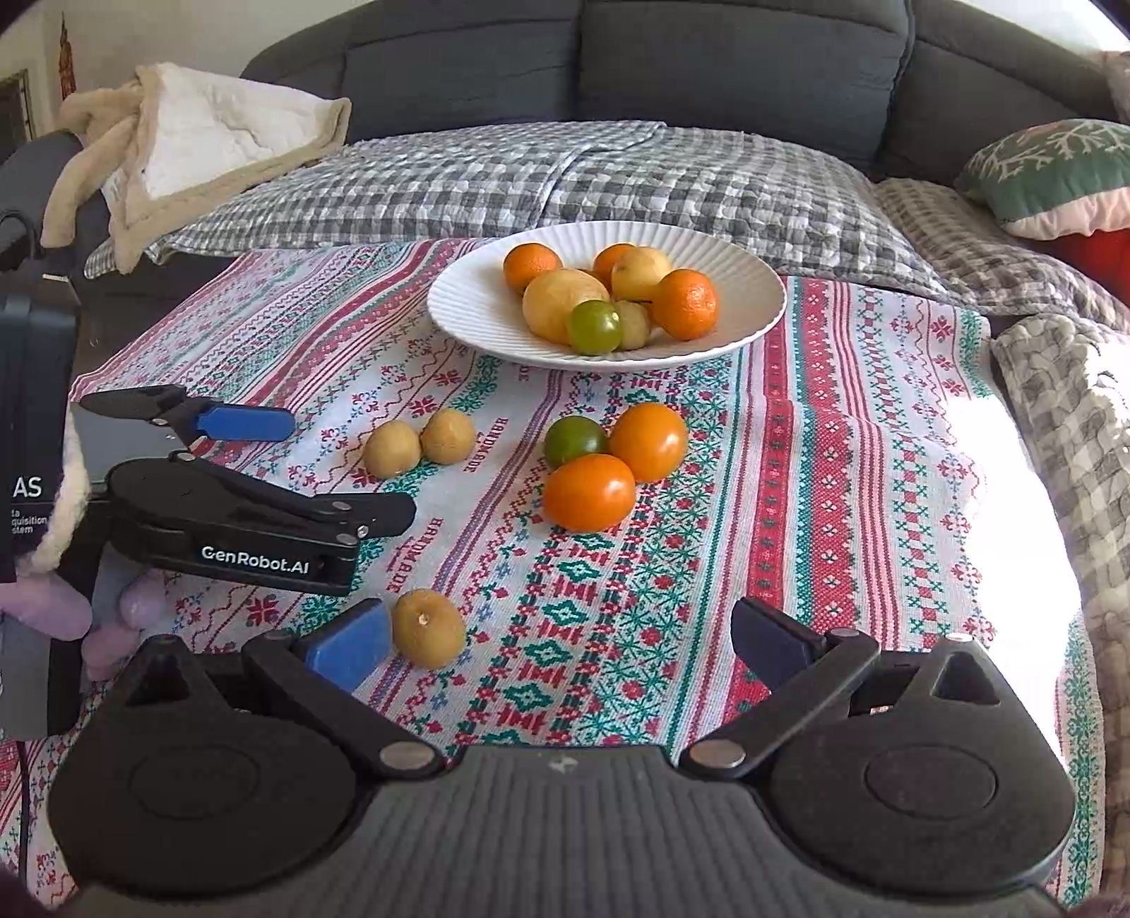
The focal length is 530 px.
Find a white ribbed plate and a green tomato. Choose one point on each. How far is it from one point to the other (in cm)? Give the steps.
White ribbed plate: at (748, 282), depth ≈ 29.6 cm
Green tomato: at (573, 439), depth ≈ 22.2 cm
Gap in the image plane ≈ 15.3 cm
Depth gap = 29.6 - 22.2 = 7.4 cm
Total distance = √(gap in the image plane² + depth gap²) = √(15.3² + 7.4²) = 17.0 cm
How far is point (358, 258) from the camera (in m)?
0.45
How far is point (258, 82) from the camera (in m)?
0.98
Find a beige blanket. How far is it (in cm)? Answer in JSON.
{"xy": [198, 134], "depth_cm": 83.5}
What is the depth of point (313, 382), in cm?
29.2
